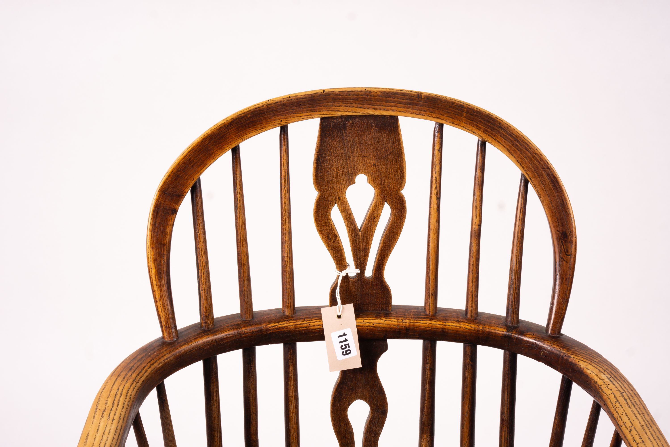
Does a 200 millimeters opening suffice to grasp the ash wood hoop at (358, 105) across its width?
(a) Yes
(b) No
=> b
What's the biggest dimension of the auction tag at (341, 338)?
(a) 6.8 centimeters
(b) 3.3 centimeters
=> a
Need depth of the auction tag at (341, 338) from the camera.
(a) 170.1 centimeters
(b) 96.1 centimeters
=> b
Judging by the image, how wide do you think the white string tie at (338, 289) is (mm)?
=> 2 millimeters
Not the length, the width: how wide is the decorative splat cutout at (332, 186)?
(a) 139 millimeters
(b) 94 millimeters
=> b
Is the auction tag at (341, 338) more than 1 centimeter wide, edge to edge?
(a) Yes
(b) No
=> a
